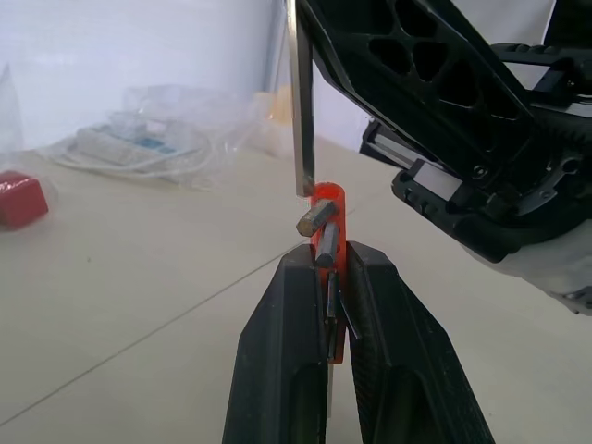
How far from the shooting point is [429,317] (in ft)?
0.220

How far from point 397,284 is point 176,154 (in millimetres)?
503

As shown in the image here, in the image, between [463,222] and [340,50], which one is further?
[463,222]

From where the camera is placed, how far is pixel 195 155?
21.36 inches

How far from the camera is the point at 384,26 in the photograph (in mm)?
71

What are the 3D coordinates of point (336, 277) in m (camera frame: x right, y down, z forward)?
(0.009, 0.012, 0.082)

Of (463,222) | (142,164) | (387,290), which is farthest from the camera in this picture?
(142,164)

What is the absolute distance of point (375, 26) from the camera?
0.233 ft

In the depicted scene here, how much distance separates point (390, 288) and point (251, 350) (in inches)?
1.15

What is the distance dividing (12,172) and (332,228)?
430 mm

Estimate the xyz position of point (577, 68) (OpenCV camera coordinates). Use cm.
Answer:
(6.8, -3.8, 8.5)

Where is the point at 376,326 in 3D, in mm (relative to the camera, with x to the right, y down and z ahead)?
(14, 18, 64)

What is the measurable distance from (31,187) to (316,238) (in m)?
0.401

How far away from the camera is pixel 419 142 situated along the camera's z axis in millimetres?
86

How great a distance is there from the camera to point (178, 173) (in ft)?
1.636

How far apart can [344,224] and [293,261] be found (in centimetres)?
1.7

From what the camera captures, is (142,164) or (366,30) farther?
(142,164)

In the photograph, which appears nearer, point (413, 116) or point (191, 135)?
point (413, 116)

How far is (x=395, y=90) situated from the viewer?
7.6 centimetres

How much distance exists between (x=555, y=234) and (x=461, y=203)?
2.5 cm

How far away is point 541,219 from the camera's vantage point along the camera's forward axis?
9.5cm

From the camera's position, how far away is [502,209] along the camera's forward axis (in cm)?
10.2

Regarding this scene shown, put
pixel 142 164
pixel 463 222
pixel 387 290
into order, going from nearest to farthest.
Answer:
pixel 387 290
pixel 463 222
pixel 142 164
